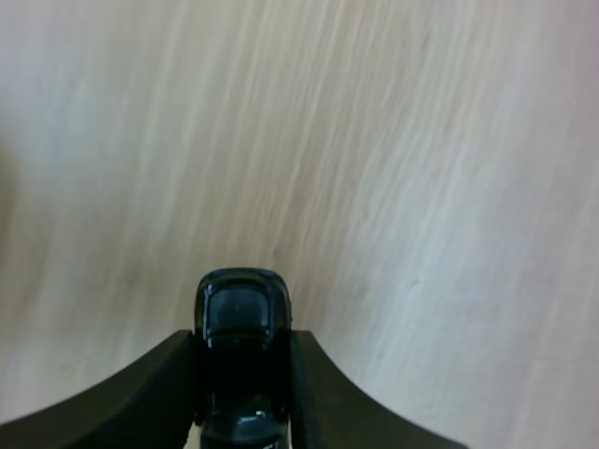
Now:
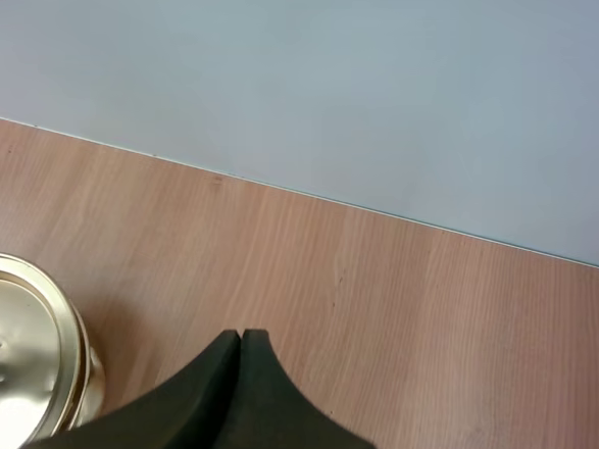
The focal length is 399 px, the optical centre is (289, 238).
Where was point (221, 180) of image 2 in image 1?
out of view
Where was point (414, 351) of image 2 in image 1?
[538, 192]
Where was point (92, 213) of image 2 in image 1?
out of view
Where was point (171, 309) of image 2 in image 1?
[61, 121]
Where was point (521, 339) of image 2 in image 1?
out of view
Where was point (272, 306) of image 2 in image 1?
[270, 110]
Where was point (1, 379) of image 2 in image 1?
out of view
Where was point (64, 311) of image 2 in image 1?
out of view
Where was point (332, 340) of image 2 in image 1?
[388, 174]
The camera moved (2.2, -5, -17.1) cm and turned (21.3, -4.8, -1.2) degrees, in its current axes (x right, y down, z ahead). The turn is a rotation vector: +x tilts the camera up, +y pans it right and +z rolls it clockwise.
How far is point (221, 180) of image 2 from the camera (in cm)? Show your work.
Same point in image 1: out of view, so can't triangulate
Depth by eye ≈ 39.5 cm
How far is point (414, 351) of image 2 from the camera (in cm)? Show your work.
Same point in image 1: (538, 192)
Lens distortion: small
Without the rotation = (538, 192) rotated by (-21.3, 4.8, 1.2) degrees = (595, 351)
Disparity in x = 595 − 414 = 181 px
Pixels from centre = 595 − 289 = 306 px
Depth = (focal length × move right − pixels from centre × move ahead) ÷ disparity = (399 × 2.2 − 306 × (-17.1)) ÷ 181 = (877.8 − (-5232.6)) ÷ 181 = 6110.4 ÷ 181 = 33.8 cm
